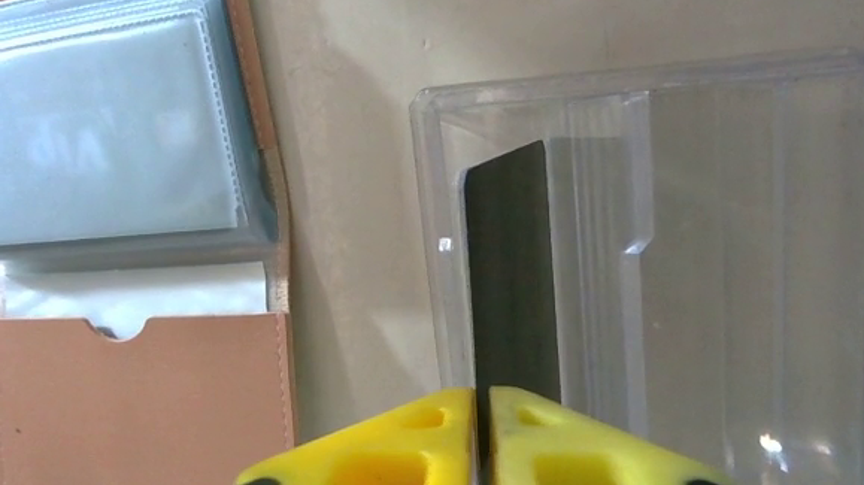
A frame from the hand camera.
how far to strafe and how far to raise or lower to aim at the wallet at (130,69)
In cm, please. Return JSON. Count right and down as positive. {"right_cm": -8.7, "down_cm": -3.8}
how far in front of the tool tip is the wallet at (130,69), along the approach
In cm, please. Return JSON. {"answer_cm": 7.4}
